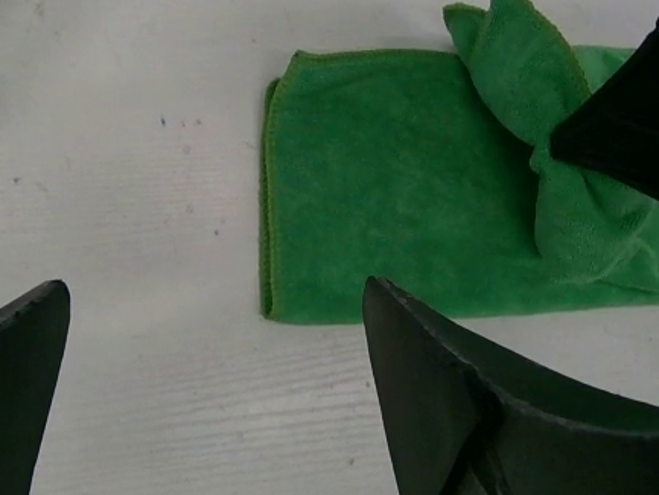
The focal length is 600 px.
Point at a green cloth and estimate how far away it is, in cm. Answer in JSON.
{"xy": [411, 171], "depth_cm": 32.2}
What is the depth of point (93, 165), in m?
0.30
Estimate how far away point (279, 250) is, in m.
0.31
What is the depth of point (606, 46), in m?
0.37
